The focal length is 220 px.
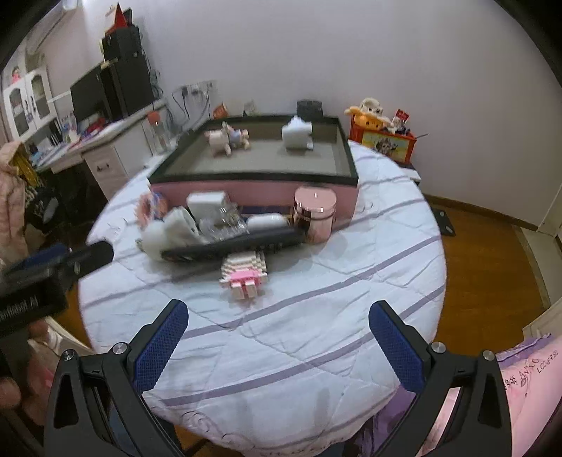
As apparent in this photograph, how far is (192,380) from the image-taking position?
5.71 inches

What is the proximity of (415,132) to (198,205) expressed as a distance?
52.48 inches

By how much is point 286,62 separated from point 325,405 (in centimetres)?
128.0

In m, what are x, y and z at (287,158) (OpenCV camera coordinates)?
(0.018, -0.144, 0.358)

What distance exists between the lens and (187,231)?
21.6 centimetres

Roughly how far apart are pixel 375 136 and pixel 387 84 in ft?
1.206

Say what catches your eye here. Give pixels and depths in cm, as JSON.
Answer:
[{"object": "long black remote control", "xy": [232, 246], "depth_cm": 20.5}, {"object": "shiny rose-gold round tin", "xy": [313, 214], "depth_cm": 20.9}]

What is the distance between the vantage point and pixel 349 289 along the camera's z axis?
196 mm

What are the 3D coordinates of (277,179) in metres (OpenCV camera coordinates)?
(0.001, -0.070, 0.238)

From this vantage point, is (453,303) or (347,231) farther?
(453,303)

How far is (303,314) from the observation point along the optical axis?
0.600ft

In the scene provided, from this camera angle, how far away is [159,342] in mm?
75

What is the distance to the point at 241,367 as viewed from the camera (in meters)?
0.154

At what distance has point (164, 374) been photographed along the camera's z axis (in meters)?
0.147

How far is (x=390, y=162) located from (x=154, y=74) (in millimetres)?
1431

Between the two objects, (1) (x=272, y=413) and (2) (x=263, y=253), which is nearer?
(1) (x=272, y=413)

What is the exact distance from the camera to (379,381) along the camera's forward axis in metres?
0.139

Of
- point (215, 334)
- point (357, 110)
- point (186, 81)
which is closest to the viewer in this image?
point (215, 334)
